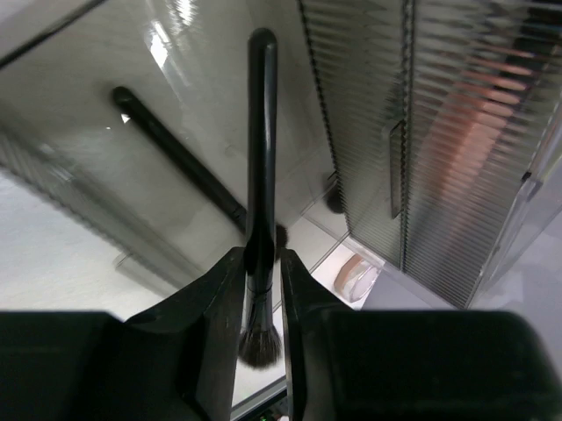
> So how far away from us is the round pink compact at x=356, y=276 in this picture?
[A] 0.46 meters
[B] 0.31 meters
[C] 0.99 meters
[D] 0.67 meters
A
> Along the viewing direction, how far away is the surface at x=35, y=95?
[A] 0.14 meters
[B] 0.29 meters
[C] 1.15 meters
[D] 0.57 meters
A
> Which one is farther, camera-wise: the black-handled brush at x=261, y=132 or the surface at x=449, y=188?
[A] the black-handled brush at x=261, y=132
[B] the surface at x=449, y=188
B
